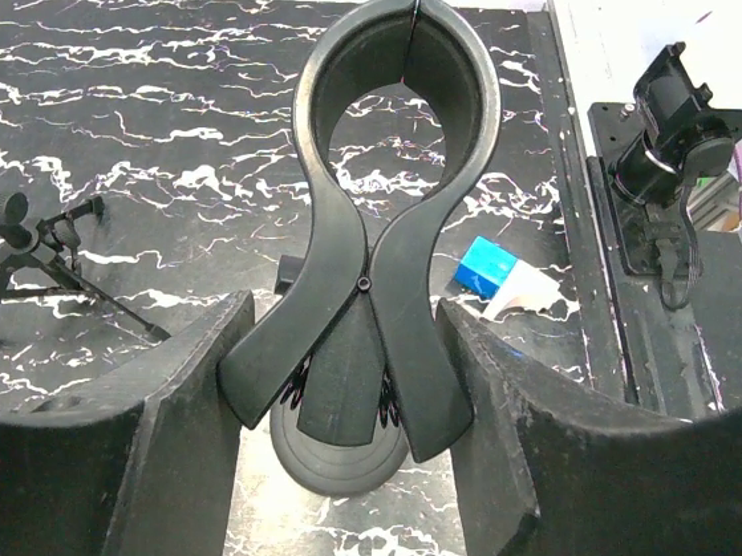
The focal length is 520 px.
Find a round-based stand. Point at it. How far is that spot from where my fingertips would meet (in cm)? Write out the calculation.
Where the fingertips would meet: pixel (345, 309), depth ≈ 14.9 cm
Round-based stand: pixel (331, 470), depth ≈ 38.4 cm
Forward = object depth - fingertip depth = 38.4 - 14.9 = 23.5 cm
Right of the fingertips ≈ -1.4 cm
Down from the fingertips ≈ 14.8 cm
Distance = √(forward² + right² + down²) = √(23.5² + (-1.4)² + 14.8²) = 27.8 cm
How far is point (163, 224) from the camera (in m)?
0.475
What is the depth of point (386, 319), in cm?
10.3
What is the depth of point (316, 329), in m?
0.103
